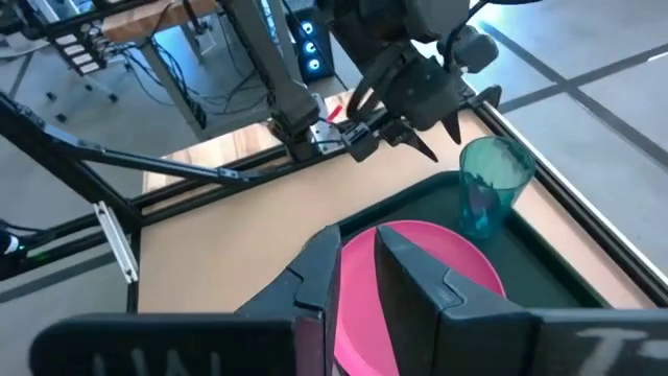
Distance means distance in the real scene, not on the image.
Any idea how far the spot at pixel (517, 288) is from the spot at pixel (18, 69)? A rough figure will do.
The distance is about 4.19 meters.

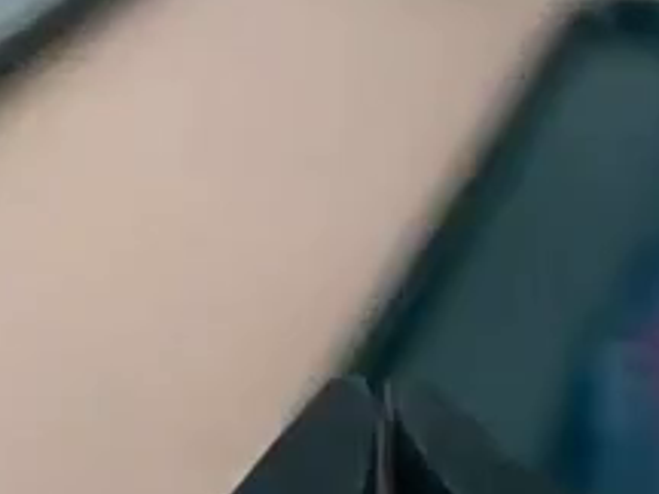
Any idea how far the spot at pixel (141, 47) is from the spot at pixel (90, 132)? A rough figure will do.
The distance is about 0.08 meters.

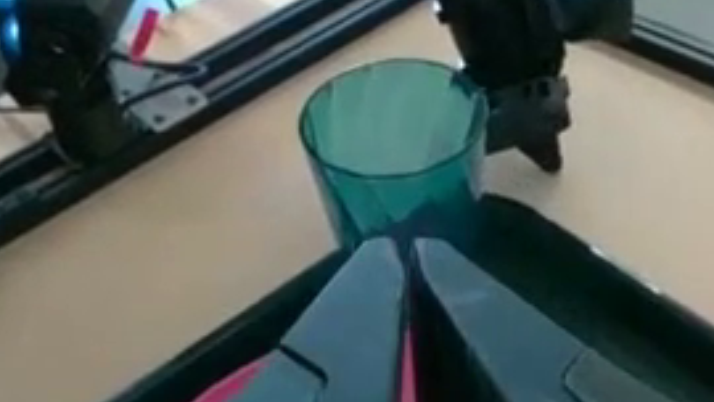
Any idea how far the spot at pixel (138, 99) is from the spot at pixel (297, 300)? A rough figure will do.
The distance is about 0.24 meters.

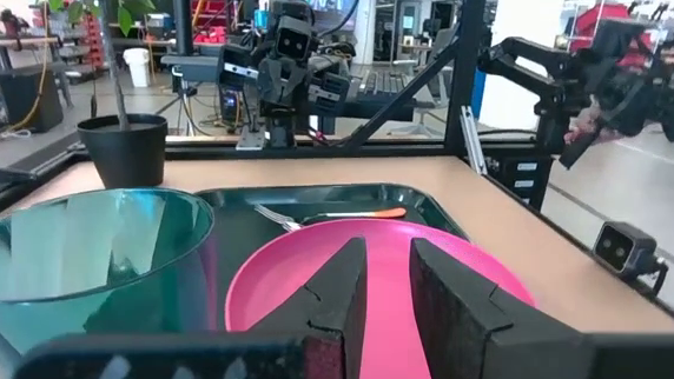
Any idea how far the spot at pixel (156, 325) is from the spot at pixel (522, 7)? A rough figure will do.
The distance is about 5.01 meters.

